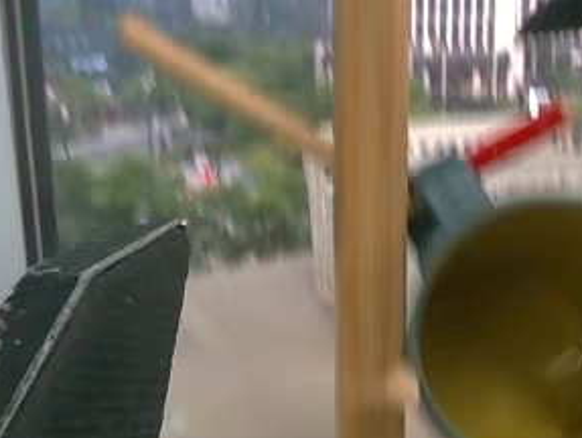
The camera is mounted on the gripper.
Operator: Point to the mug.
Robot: (556, 337)
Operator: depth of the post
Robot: 231 millimetres
